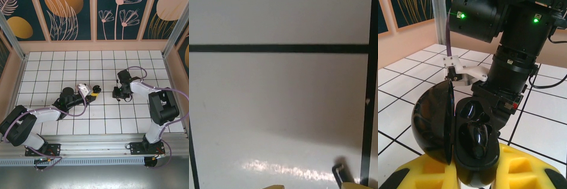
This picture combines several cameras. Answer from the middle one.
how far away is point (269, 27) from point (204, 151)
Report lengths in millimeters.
Around 80 millimeters.
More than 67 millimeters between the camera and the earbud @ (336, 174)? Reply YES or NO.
YES.
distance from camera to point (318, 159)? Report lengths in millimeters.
Around 114 millimeters.
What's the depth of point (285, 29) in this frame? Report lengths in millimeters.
Around 107 millimeters.
